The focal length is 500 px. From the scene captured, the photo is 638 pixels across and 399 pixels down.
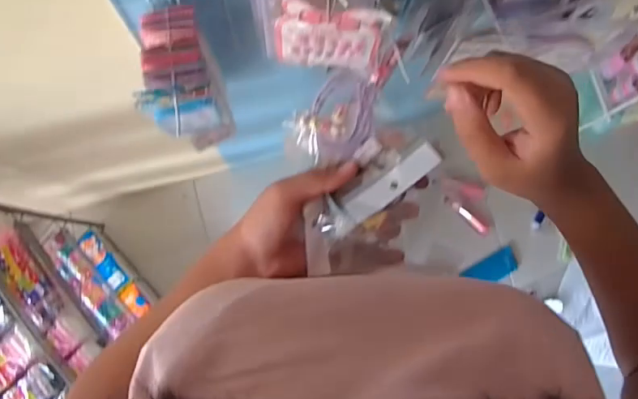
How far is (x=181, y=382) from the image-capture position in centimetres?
21.5

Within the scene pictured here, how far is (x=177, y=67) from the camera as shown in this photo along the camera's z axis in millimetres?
464

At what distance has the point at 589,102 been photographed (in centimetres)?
127.8

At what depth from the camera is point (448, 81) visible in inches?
10.28

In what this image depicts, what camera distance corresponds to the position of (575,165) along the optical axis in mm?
290

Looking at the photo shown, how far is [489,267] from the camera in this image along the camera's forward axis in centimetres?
132.9

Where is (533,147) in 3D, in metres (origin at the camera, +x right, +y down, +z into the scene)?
(0.122, -0.028, 0.265)

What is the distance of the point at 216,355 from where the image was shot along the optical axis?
22.9cm

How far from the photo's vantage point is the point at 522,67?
249mm

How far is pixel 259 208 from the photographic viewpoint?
15.07 inches
